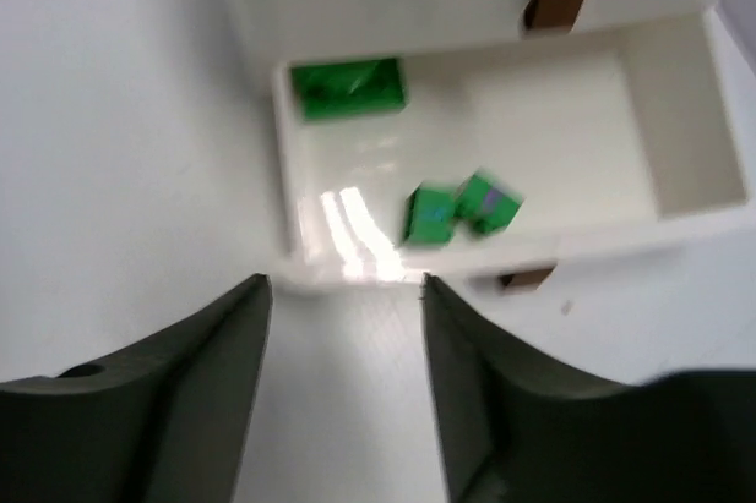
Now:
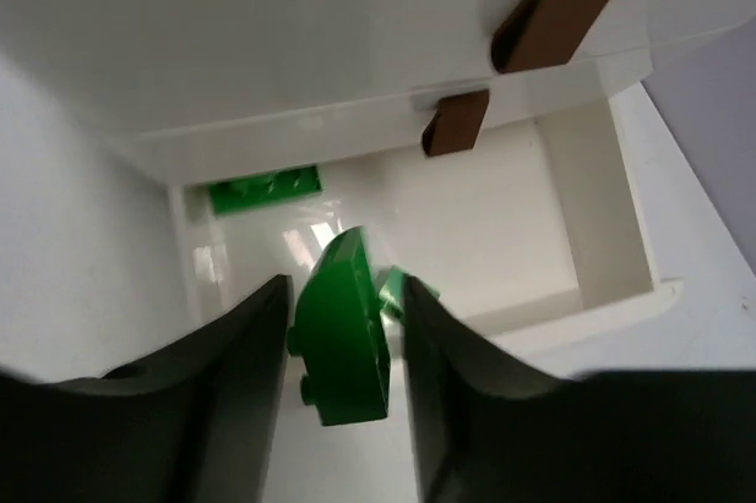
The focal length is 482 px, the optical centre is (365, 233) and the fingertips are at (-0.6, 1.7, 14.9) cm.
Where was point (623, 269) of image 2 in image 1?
[710, 183]
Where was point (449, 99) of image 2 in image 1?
out of view
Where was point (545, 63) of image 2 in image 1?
out of view
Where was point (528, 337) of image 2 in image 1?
[605, 240]
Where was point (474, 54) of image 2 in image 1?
out of view
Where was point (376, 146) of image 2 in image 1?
[470, 37]
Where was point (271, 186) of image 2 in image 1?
[356, 96]
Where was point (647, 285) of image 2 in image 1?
[740, 195]
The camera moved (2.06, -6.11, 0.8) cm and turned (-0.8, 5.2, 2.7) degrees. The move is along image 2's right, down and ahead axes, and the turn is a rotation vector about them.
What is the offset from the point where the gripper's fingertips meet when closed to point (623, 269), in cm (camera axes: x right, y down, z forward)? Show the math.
Same point in image 1: (710, 183)
Lens distortion: small
Without the rotation = (710, 183) rotated by (0.8, -5.2, -2.7) degrees = (646, 165)
Shift in y = 165 - 269 = -104 px
Pixels from centre = 165 - 233 = -68 px
Depth = (focal length · move down - pixels from centre · move ahead) / shift = (482 · (-6.11) - (-68) · 0.8) / (-104) = (-2945.02 - (-54.4)) / (-104) = -2890.62 / (-104) = 27.8 cm
Right of the camera ≈ 15.0 cm
Down from the camera ≈ 2.1 cm
Offset = (right, down, depth) - fingertips = (15.0, 2.1, 27.8) - (-0.6, 1.7, 14.9) = (15.6, 0.4, 12.9) cm
Between the fingers? no
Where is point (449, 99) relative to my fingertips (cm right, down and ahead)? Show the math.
Same point in image 1: out of view, so can't triangulate
Depth ≈ 18.5 cm
Right of the camera = (x - centre x) · depth / focal length = (449 - 365) · 18.5 / 482 = 3.2 cm
Down from the camera = (y - centre y) · depth / focal length = (99 - 233) · 18.5 / 482 = -5.1 cm
Offset = (right, down, depth) - fingertips = (3.2, -5.1, 18.5) - (-0.6, 1.7, 14.9) = (3.8, -6.8, 3.6) cm
Between the fingers? no
